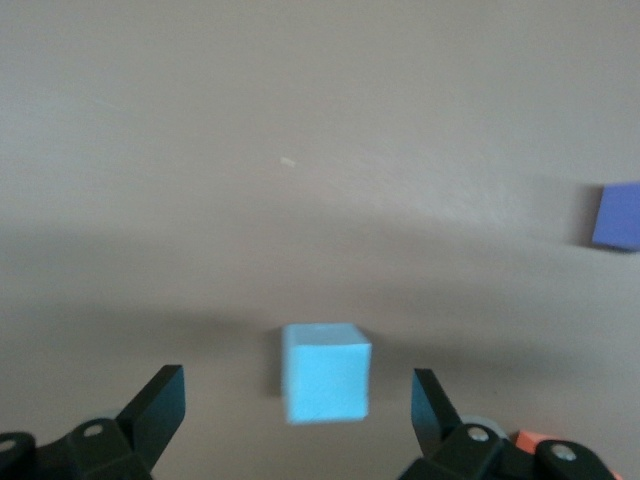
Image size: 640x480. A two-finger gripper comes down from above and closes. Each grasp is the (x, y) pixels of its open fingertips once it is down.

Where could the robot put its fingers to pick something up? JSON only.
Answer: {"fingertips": [[274, 368], [371, 366]]}

